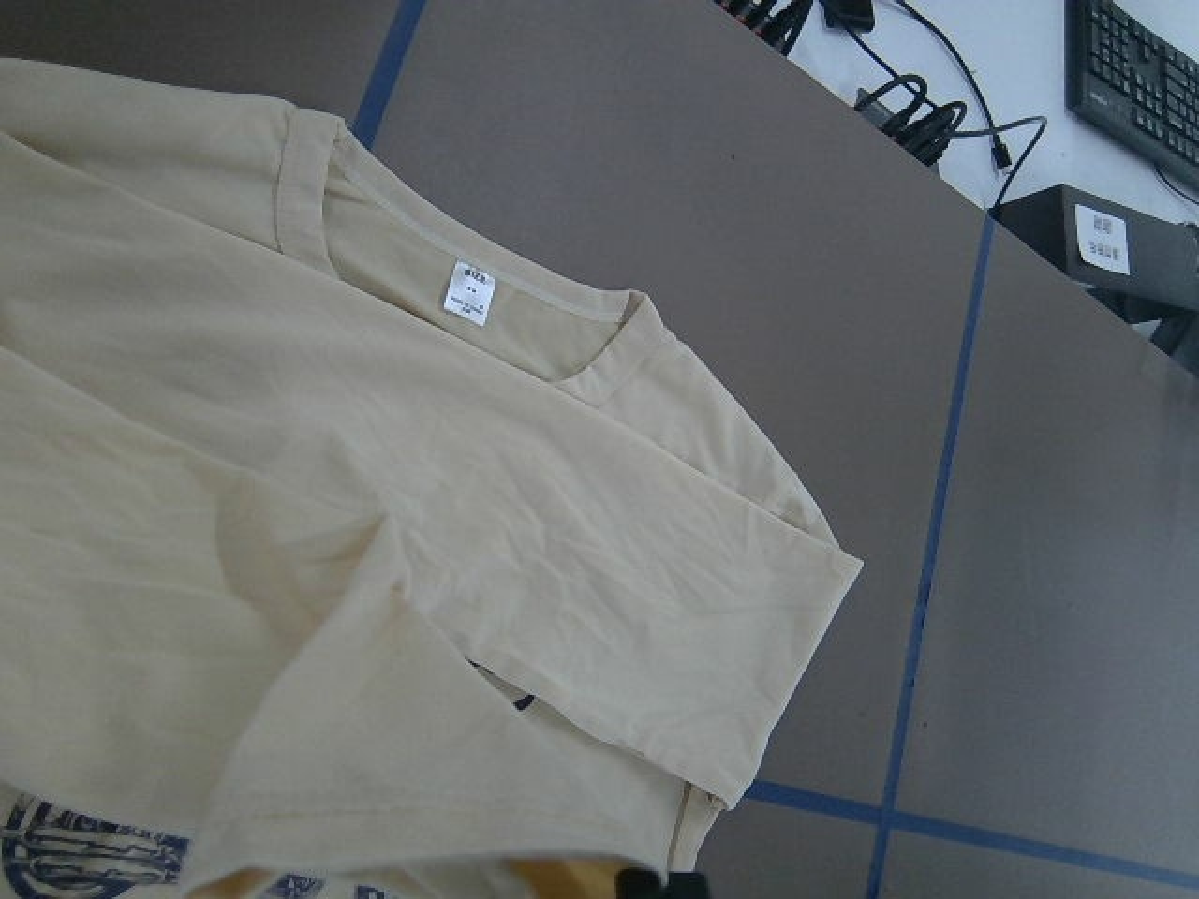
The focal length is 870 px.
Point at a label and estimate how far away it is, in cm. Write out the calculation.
Location: (1100, 233)
Edge pixels: (1102, 212), (1102, 266)
Size in the image = 266 − 212 = 54 px
Real size ≈ 4.9 cm
Depth = focal length × real size / size in the image = 870 × 4.9 / 54 = 78.9 cm
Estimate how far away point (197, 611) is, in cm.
31.6
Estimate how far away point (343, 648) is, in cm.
28.3
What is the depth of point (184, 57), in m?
0.334
